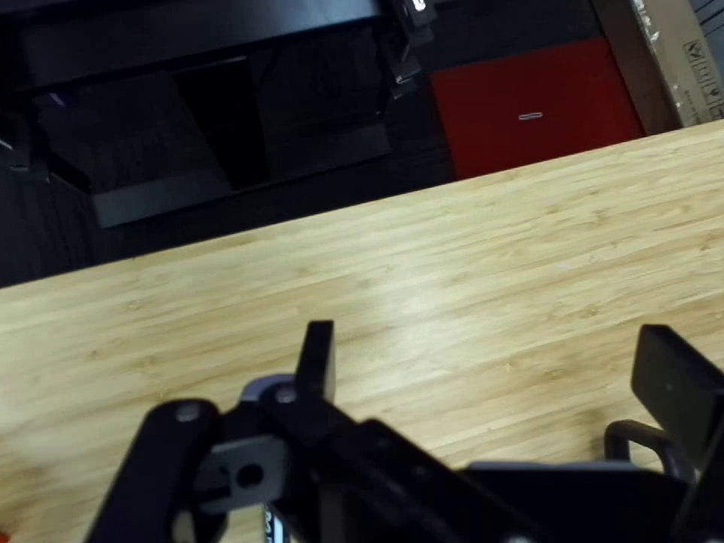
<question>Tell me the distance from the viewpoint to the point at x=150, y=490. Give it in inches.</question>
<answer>3.5</answer>
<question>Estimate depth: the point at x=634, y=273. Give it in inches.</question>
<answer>17.6</answer>
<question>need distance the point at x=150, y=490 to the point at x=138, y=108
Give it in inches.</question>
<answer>49.9</answer>
